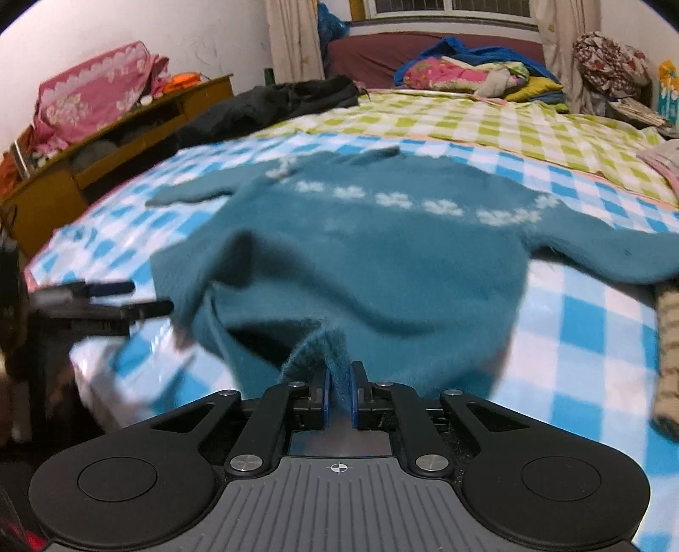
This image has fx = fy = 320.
From where the picture was taken, the spot at pixel 266,280 is about 11.9 inches away.
From where the picture was taken, the spot at pixel 257,174 is about 21.3 inches away.
From where the picture was taken, the spot at pixel 203,202 is about 20.8 inches away.
From where the picture was taken, the spot at pixel 531,349 is about 9.4 inches away.
From where the picture was taken, the spot at pixel 208,88 is about 50.4 inches away.
